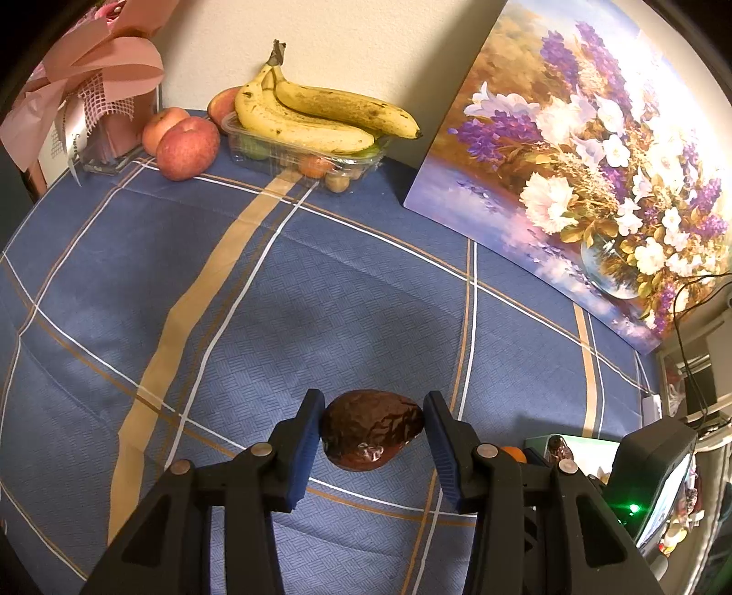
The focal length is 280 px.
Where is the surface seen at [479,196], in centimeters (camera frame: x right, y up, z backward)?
(12.2, 14.0, -27.5)

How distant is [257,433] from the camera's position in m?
0.170

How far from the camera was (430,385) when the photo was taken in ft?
0.725

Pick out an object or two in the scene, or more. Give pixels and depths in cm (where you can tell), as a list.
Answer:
- blue checked cloth (320, 284): 23.0 cm
- screen (659, 476)
- dark brown wrinkled fruit (371, 435): 9.8 cm
- pink wrapped gift (92, 92)
- flower painting (572, 160): 20.8 cm

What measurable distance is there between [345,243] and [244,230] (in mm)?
96

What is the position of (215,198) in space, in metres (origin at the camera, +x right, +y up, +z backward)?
(-0.159, 0.126, -0.238)

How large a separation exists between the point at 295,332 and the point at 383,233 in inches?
5.47

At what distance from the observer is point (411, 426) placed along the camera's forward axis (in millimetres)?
107

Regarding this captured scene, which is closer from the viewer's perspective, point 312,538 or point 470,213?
point 312,538

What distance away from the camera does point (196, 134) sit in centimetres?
20.5

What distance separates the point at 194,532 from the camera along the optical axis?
0.147 ft

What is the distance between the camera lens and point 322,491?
0.166m

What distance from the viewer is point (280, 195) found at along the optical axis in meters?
0.261

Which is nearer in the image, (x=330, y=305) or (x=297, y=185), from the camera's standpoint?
(x=330, y=305)

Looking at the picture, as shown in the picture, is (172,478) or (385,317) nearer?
(172,478)

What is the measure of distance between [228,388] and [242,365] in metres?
0.019

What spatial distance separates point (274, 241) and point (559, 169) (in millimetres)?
307

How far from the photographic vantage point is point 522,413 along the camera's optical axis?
0.772 feet
